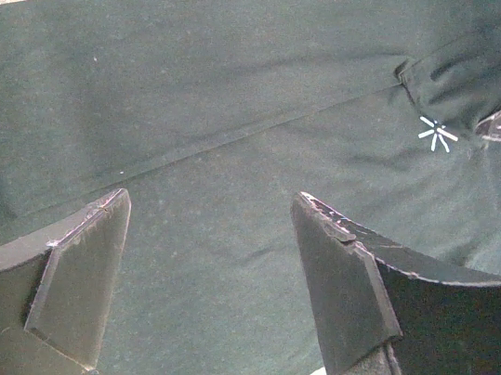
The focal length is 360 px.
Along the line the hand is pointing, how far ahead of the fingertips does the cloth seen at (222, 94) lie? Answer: I'd say 157mm.
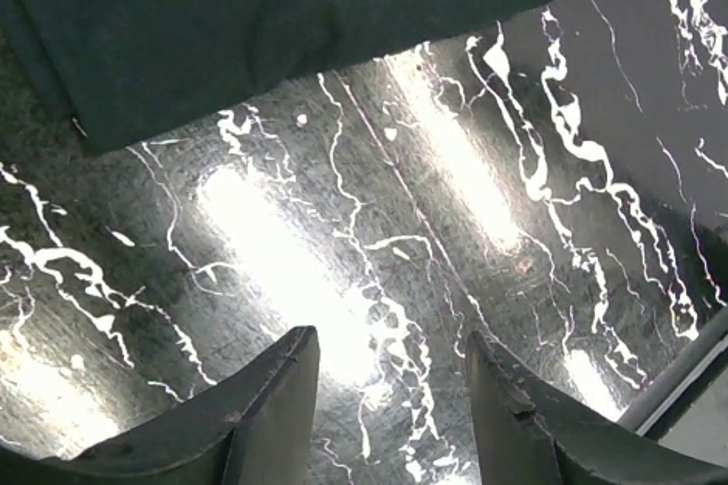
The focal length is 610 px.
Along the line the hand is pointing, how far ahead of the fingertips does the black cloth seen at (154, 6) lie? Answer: I'd say 178mm.
